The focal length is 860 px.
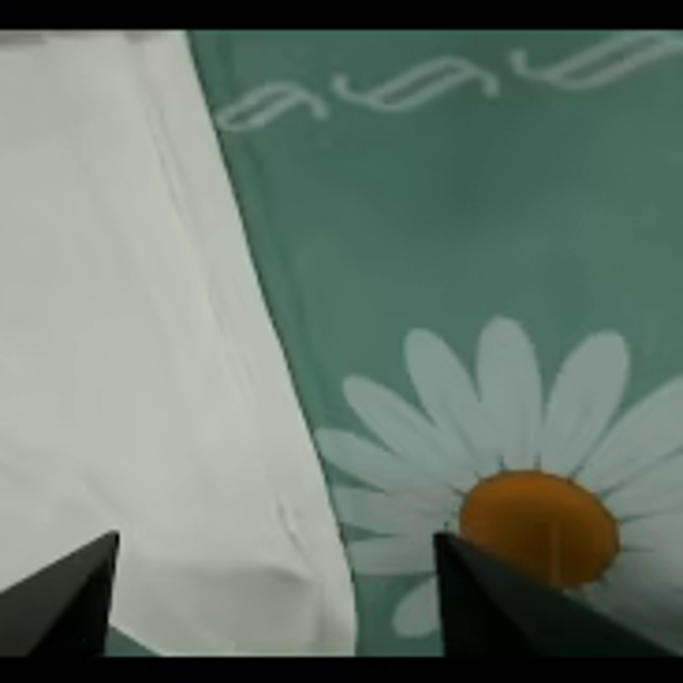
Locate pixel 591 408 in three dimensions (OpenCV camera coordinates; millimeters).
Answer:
(57, 15, 199)

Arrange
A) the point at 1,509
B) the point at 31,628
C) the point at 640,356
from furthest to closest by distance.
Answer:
the point at 1,509
the point at 640,356
the point at 31,628

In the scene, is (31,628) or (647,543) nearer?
(31,628)

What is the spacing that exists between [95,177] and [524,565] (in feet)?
0.48

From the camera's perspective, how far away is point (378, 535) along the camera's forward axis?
0.795ft

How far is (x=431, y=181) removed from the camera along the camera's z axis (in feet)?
0.61

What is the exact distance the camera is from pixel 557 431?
0.673 ft

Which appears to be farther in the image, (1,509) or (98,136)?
(1,509)

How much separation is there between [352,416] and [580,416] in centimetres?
5.6

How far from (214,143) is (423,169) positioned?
48 millimetres

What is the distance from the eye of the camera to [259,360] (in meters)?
0.22

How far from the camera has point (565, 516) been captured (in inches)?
8.43

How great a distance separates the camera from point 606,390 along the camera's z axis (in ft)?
0.64

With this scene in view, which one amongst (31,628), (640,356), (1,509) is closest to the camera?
(31,628)

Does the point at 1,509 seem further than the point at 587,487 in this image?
Yes

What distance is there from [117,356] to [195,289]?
38mm

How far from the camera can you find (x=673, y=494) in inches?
8.01

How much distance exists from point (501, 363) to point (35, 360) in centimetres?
13.8

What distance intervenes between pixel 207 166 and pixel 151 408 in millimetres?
80

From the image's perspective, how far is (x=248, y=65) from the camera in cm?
18.5

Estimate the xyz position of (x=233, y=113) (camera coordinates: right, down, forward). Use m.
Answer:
(-0.024, -0.050, 0.192)

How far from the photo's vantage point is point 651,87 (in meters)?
0.17

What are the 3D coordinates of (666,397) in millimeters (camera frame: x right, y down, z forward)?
(70, 12, 192)
